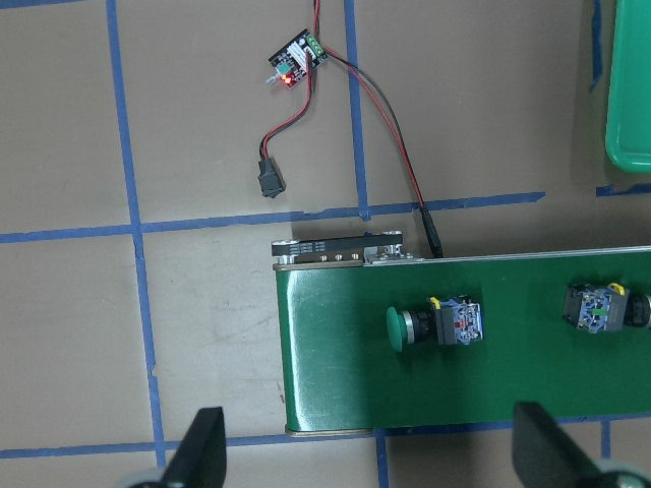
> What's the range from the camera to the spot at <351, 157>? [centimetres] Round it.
The depth is 48 centimetres.
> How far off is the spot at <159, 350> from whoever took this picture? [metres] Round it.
0.50 metres.
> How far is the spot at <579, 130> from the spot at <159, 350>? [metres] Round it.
It comes to 0.49 metres.
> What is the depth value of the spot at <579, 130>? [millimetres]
Depth: 473 millimetres.
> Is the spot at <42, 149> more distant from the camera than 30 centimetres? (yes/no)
yes
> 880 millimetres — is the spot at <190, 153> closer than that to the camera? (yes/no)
yes
